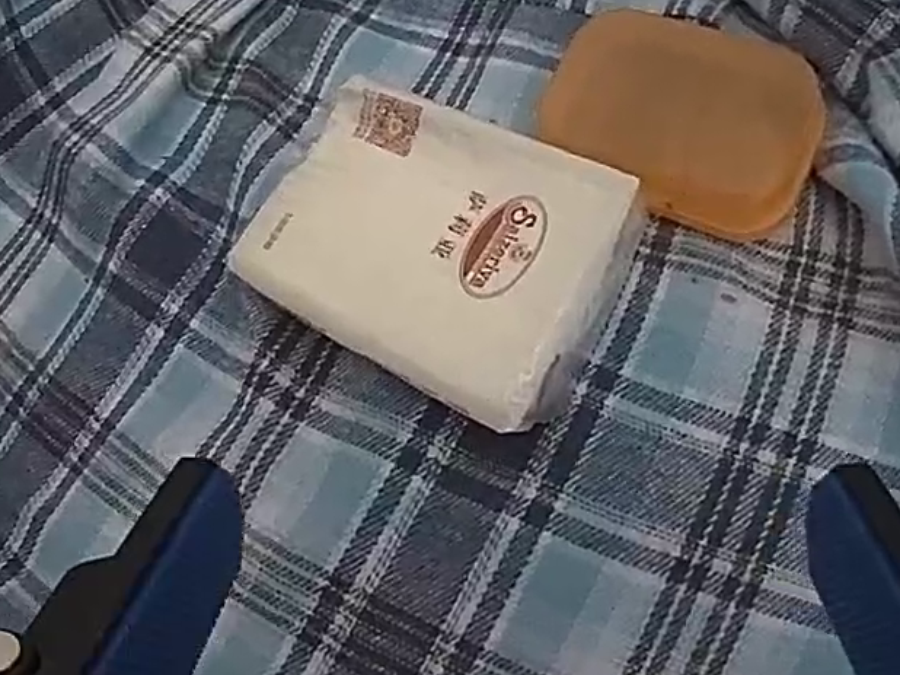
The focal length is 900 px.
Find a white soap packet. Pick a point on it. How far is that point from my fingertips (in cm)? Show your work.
Where the fingertips would meet: pixel (524, 481), depth ≈ 12.9 cm
White soap packet: pixel (436, 239), depth ≈ 18.2 cm
Ahead = object depth − fingertip depth = 18.2 − 12.9 = 5.3 cm
Right of the fingertips ≈ -1.7 cm
Down from the fingertips ≈ -3.5 cm
Straight-line distance = √(ahead² + right² + down²) = √(5.3² + (-1.7)² + (-3.5)²) = 6.6 cm
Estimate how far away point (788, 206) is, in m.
0.182
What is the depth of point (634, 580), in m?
0.160
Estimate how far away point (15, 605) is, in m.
0.172
